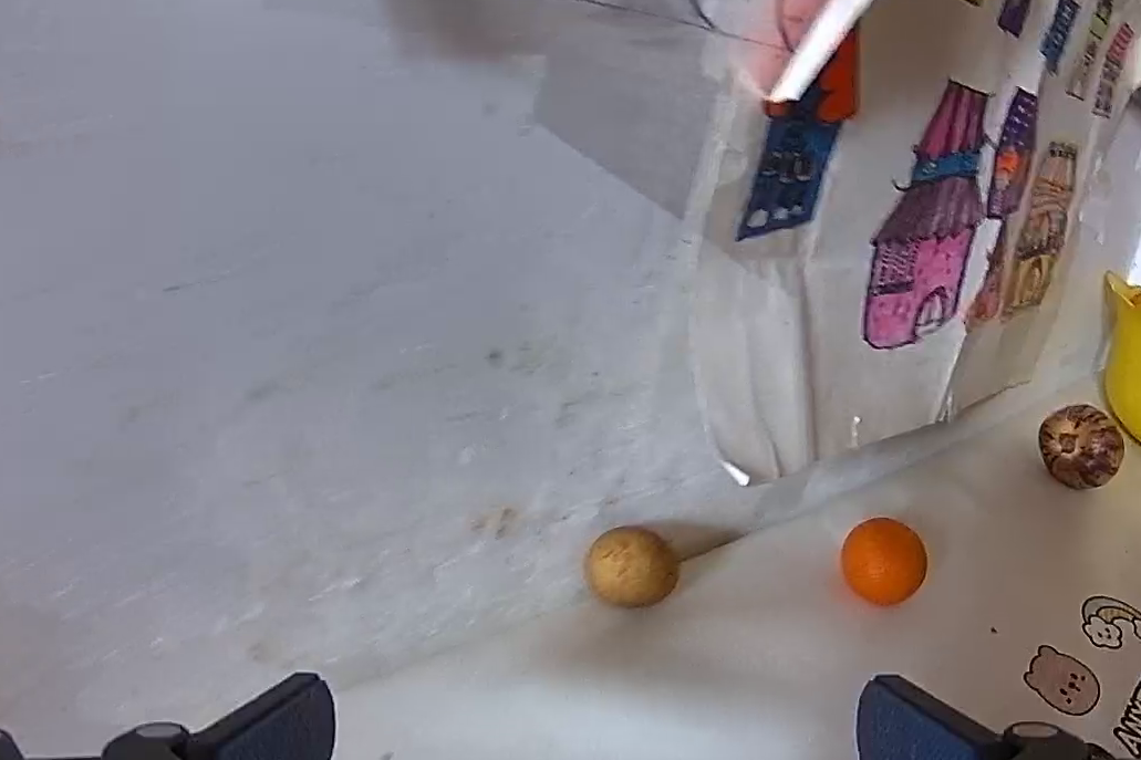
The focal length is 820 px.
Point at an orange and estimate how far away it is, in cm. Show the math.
Pixel: (879, 557)
Endpoints: (864, 599), (902, 523)
Size in the image = √((902 - 864)² + (599 - 523)²) = 85 px
Actual size ≈ 3.1 cm
Distance = focal length · actual size / size in the image = 820 · 3.1 / 85 = 29.9 cm
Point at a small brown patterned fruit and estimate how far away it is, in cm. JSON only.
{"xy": [1082, 441], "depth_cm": 40.5}
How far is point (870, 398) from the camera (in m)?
0.307
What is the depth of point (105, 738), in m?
0.168
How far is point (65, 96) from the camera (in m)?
0.104
